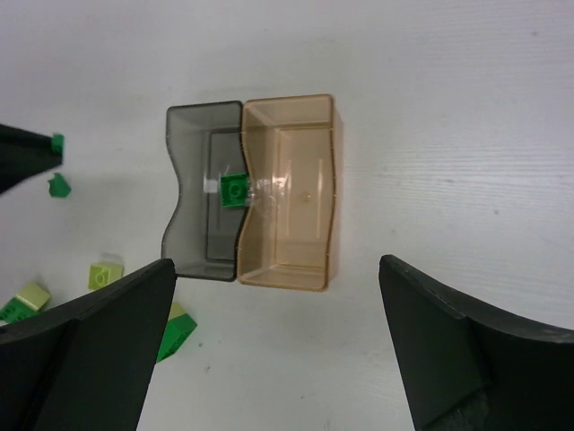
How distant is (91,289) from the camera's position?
1.469ft

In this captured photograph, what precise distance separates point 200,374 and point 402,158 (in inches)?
12.32

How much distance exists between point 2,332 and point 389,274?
116 mm

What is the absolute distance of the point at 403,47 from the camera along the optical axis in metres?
0.329

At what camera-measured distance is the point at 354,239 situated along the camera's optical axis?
34.1cm

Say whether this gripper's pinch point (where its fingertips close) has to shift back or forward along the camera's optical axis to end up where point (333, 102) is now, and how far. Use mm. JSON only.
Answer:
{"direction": "forward", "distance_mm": 134}

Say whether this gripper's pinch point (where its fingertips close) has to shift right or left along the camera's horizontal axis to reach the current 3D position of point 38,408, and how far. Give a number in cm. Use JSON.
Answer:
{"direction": "left", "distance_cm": 4.4}

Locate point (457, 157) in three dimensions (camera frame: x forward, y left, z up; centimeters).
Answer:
(31.3, -15.0, 5.4)

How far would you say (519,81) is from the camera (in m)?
0.299

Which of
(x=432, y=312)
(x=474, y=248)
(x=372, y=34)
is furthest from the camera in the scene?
(x=372, y=34)

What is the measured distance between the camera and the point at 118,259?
0.430 m

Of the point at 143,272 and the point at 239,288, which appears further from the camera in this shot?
the point at 239,288

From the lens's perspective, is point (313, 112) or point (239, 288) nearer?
point (313, 112)

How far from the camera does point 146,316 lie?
119 mm

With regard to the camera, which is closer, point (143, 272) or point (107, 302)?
point (107, 302)

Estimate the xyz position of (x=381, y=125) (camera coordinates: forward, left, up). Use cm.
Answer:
(33.4, -8.8, 8.8)

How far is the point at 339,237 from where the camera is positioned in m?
0.346

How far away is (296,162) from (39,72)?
392mm

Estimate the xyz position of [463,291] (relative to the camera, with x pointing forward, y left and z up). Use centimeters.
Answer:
(31.0, -15.4, -6.4)

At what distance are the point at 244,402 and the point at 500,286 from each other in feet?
0.908

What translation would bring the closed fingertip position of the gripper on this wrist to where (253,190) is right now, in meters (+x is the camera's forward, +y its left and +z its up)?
(0.181, 0.028, 0.045)

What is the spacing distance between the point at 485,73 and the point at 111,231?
43.4 centimetres

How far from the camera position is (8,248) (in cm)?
49.0

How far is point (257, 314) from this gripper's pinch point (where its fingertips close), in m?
0.238

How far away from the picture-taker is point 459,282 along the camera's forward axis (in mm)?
311

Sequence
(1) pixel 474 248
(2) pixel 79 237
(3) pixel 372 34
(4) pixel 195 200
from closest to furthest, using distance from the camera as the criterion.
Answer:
1. (1) pixel 474 248
2. (3) pixel 372 34
3. (4) pixel 195 200
4. (2) pixel 79 237

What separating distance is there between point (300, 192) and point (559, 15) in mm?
264
